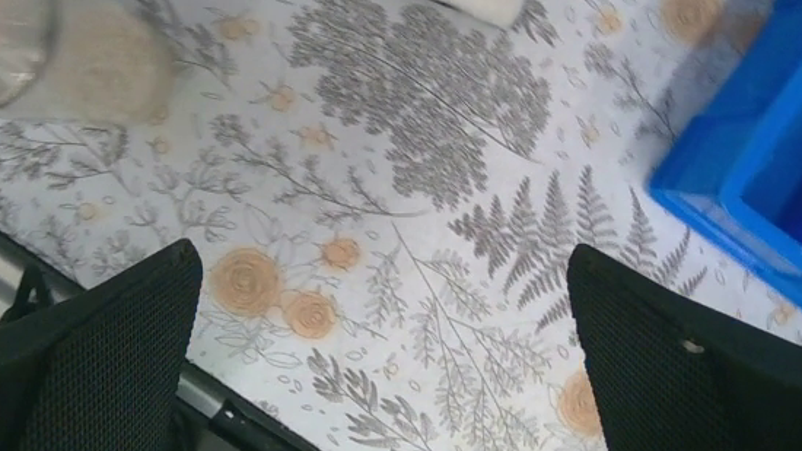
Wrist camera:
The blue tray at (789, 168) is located 33 cm from the end effector's fingertips.
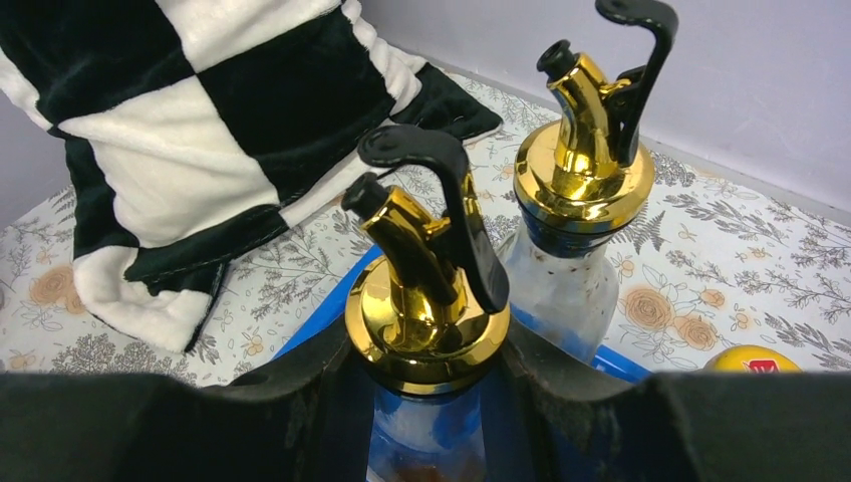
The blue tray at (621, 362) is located 17 cm from the end effector's fingertips.
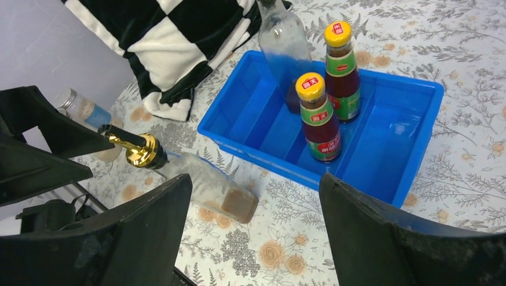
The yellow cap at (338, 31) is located 25 cm from the end effector's fingertips.
